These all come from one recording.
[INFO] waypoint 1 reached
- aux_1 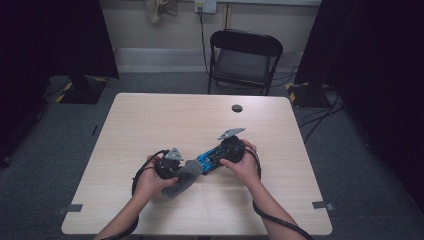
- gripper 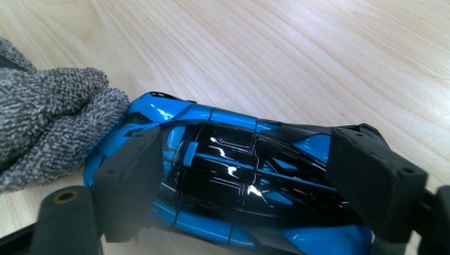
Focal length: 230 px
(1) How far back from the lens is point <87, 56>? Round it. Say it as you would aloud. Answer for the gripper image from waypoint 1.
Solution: eighteen centimetres
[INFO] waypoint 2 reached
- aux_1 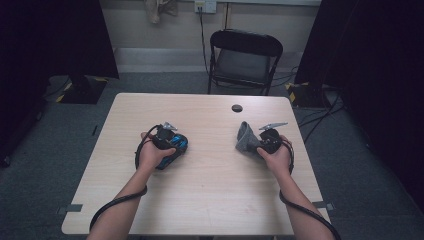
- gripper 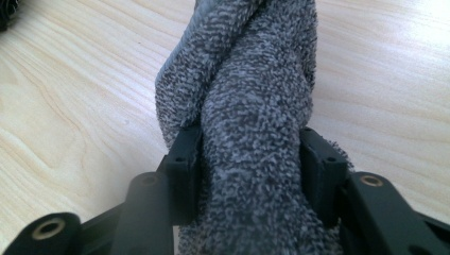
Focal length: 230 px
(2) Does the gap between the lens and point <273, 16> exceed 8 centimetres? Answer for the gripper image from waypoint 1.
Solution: yes
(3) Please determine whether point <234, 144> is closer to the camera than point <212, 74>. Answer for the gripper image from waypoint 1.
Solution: yes
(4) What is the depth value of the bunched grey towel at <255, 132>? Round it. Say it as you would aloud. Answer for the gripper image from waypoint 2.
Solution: seven centimetres
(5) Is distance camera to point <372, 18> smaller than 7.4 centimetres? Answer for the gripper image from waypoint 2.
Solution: no
